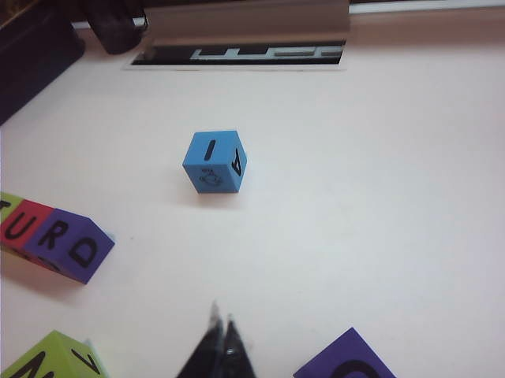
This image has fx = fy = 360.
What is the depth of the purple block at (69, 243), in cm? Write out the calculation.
Actual size ~ 7.0 cm
Edges: (43, 223), (98, 266)
Apparent size = sqrt((98 - 43)**2 + (266 - 223)**2) = 70 px
Distance from the camera = focal length * actual size / apparent size = 360 * 7.0 / 70 = 36.0 cm
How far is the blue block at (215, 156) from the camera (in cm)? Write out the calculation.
Actual size ~ 6.8 cm
Edges: (215, 131), (215, 192)
Apparent size = 192 - 131 = 61 px
Distance from the camera = focal length * actual size / apparent size = 360 * 6.8 / 61 = 40.1 cm
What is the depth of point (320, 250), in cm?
33.6
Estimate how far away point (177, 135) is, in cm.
49.3
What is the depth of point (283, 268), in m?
0.333
